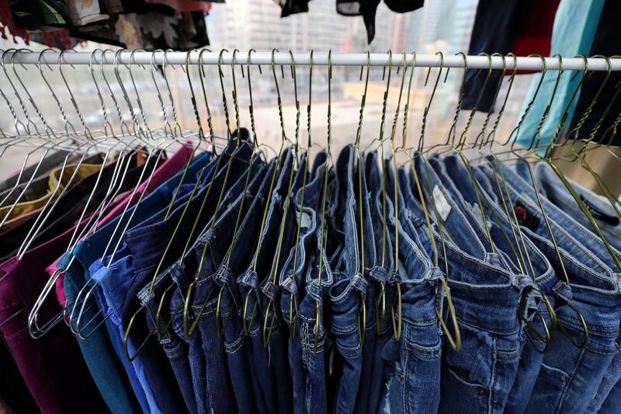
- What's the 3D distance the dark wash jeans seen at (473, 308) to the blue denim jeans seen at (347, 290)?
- I'd say 12.8 centimeters.
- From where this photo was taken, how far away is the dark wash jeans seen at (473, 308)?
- 34.3 centimeters, roughly.
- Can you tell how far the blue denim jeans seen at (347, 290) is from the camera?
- Looks like 34.2 centimeters.
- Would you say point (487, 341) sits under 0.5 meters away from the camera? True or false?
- true
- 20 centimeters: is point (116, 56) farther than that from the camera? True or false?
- true
